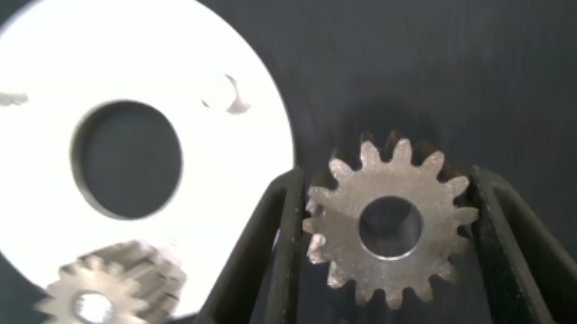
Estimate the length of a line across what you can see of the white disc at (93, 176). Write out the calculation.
Actual size ≈ 13.7 cm
Edge pixels: (28, 278), (204, 6)
Size in pixels = √((204 - 28)² + (278 - 6)²) = 324 px
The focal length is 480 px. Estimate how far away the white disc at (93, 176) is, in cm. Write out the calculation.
Distance from the camera = focal length · actual size / size in pixels = 480 · 13.7 / 324 = 20.3 cm
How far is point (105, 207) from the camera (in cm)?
20.3
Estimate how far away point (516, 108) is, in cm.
18.6
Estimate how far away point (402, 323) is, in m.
0.20
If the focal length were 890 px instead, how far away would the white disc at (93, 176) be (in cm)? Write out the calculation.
Distance from the camera = focal length · actual size / size in pixels = 890 · 13.7 / 324 = 37.6 cm
